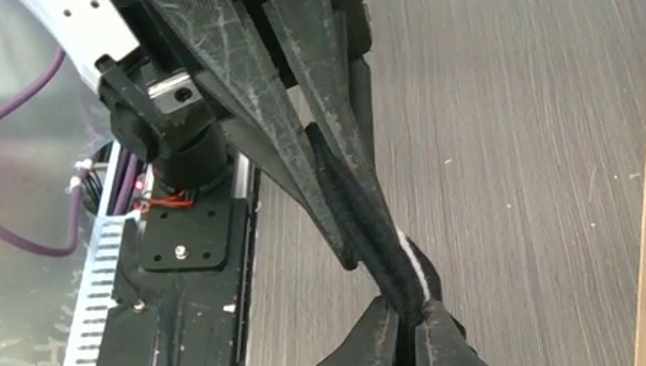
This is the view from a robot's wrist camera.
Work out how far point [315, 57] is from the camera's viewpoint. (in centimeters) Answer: 16.5 centimeters
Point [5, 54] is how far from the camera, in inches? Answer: 27.5 inches
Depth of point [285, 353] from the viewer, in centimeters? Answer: 47.9 centimeters
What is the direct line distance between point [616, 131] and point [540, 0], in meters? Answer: 0.185 meters
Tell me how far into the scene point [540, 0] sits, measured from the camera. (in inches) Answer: 26.0 inches
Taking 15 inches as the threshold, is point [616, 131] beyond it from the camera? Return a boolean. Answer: true
